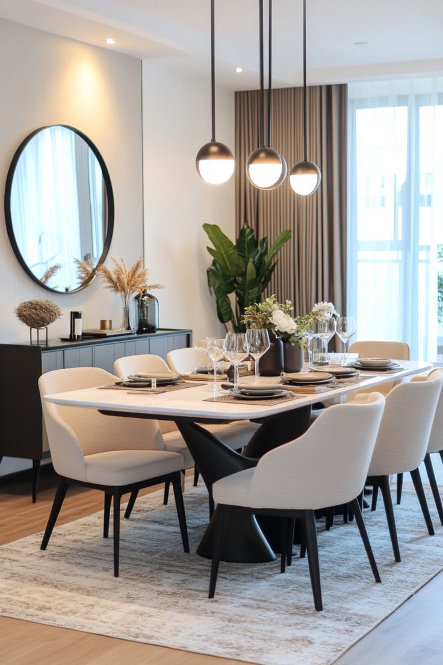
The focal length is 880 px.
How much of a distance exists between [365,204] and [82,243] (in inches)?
110

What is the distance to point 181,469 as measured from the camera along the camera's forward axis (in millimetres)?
3896

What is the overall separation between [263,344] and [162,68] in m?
3.66

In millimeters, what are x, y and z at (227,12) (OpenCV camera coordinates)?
(41, -2075, 5695)

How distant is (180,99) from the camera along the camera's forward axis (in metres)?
6.96

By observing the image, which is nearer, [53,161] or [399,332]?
[53,161]

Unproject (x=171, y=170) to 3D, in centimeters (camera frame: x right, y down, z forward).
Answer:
(-39, -127, 686)

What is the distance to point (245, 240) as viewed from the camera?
7.20m

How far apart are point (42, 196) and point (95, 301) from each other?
0.85 metres

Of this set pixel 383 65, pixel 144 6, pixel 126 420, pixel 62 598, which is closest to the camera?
pixel 62 598

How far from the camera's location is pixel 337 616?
3105 millimetres

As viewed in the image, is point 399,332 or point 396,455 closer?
point 396,455

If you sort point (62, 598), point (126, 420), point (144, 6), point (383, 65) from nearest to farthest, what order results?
point (62, 598)
point (126, 420)
point (144, 6)
point (383, 65)

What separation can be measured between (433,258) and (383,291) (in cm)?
50

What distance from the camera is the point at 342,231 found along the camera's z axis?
751 cm

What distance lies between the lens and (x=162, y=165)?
6.74m

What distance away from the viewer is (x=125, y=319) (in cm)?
589

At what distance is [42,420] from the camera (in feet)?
16.0

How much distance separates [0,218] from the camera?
5.16 meters

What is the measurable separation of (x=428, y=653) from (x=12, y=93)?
390 centimetres

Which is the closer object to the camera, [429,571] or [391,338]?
[429,571]

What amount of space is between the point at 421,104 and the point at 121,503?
430 cm

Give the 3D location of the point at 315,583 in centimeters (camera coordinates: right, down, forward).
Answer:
(34, 91, 317)
